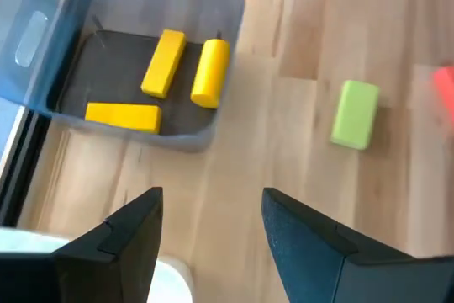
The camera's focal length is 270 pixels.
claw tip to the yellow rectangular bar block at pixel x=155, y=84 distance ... 0.191 m
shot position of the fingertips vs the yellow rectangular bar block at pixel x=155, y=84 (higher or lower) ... lower
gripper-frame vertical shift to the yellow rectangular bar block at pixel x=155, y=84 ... 0.028 m up
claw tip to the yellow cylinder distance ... 0.182 m
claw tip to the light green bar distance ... 0.205 m
